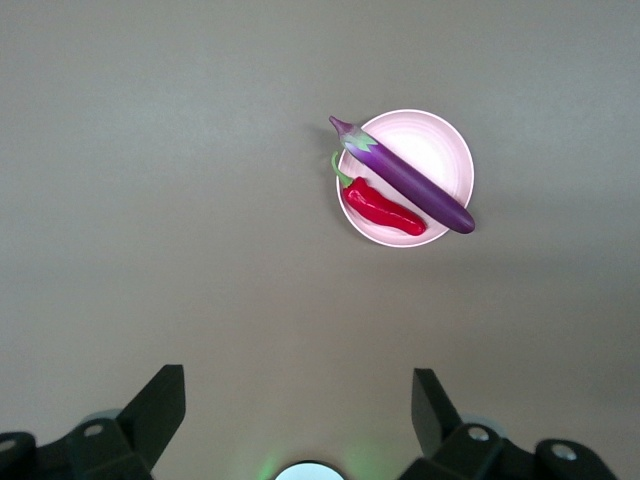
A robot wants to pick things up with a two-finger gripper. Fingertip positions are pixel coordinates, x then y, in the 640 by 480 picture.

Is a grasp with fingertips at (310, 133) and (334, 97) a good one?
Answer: No

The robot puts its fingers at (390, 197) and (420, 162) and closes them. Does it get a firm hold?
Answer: Yes

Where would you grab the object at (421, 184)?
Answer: [[386, 191], [412, 158]]

